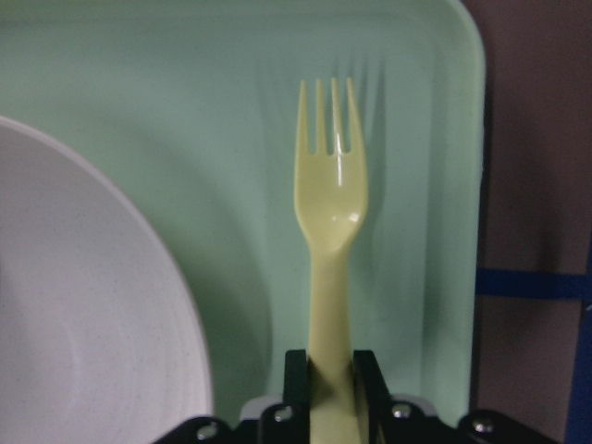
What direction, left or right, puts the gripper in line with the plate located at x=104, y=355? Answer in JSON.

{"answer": "left"}

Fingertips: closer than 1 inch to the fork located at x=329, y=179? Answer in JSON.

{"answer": false}

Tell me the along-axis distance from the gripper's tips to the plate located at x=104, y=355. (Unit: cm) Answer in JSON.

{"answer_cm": 1}

